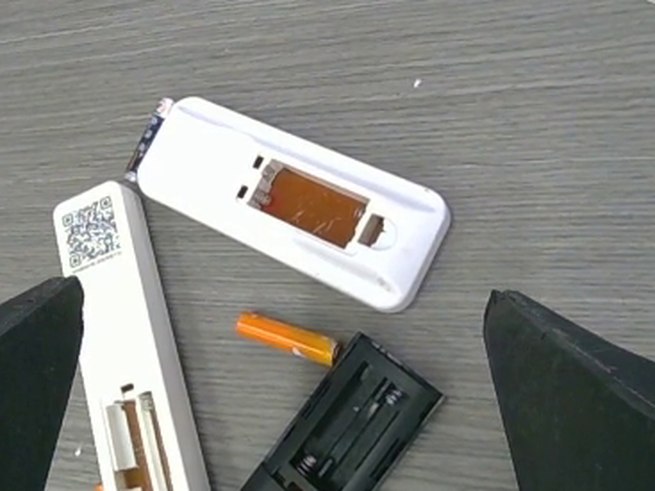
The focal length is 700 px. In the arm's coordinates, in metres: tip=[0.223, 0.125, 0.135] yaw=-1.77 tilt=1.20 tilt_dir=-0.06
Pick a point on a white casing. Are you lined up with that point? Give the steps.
White casing: at (131, 343)
Going straight down, the gripper lands at: (399, 357)
Error right in the image ≈ -0.105 m
Error up in the image ≈ 0.007 m
Image right, in the arm's axes = (cos(yaw), sin(yaw)) = (cos(-1.77), sin(-1.77)) = (-0.198, -0.980)
Image up, in the arm's axes = (-sin(yaw), cos(yaw)) = (0.980, -0.198)
Move = error right × image right + error up × image up = -0.105 × (-0.198, -0.980) + 0.007 × (0.980, -0.198) = (0.028, 0.102) m
Goal = tip + move = (0.223, 0.125) + (0.028, 0.102) = (0.251, 0.227) m
Distance to move = √(0.028² + 0.102²) = 0.106 m
Lined up (within 0.02 m)? 0.106 ≥ 0.02, so no
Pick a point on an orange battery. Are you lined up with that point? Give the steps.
Orange battery: at (313, 345)
Going straight down, the gripper lands at: (399, 357)
Error right in the image ≈ -0.032 m
Error up in the image ≈ 0.005 m
Image right, in the arm's axes = (cos(yaw), sin(yaw)) = (cos(-1.77), sin(-1.77)) = (-0.198, -0.980)
Image up, in the arm's axes = (-sin(yaw), cos(yaw)) = (0.980, -0.198)
Move = error right × image right + error up × image up = -0.032 × (-0.198, -0.980) + 0.005 × (0.980, -0.198) = (0.011, 0.030) m
Goal = tip + move = (0.223, 0.125) + (0.011, 0.030) = (0.234, 0.155) m
Distance to move = √(0.011² + 0.030²) = 0.032 m
Lined up (within 0.02 m)? 0.032 ≥ 0.02, so no
